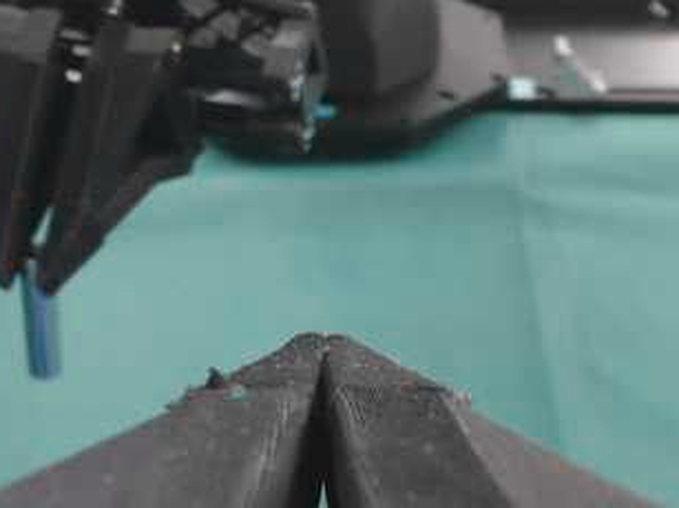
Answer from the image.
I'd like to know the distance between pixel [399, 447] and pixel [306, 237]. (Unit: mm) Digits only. 529
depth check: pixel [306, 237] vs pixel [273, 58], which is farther pixel [306, 237]
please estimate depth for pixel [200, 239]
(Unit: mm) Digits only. 606
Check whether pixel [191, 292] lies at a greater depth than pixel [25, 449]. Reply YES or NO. YES
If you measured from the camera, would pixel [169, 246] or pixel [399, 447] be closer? pixel [399, 447]
